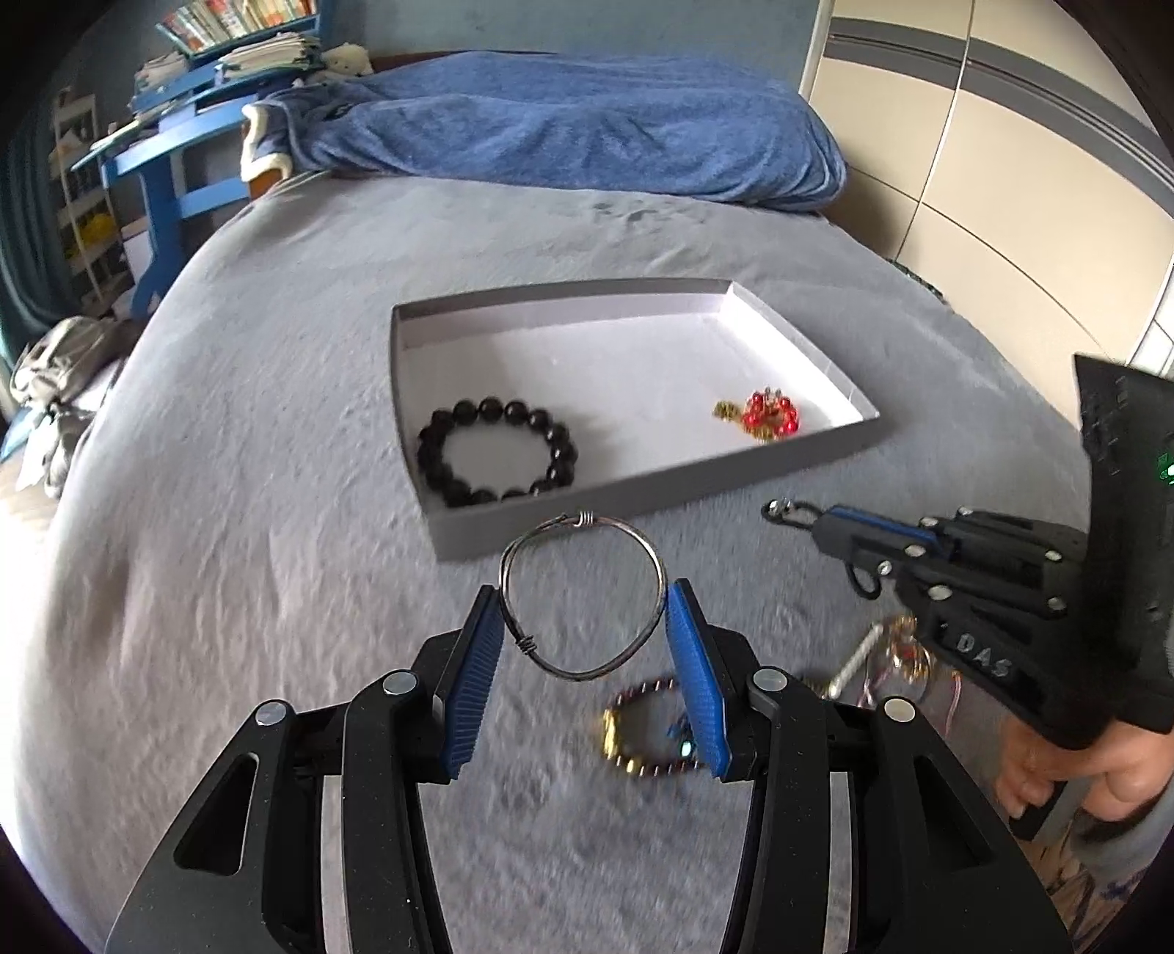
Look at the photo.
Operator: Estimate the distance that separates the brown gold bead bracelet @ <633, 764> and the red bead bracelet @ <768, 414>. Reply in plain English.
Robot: Straight-line distance, the brown gold bead bracelet @ <633, 764> to the red bead bracelet @ <768, 414>: 21.8 centimetres.
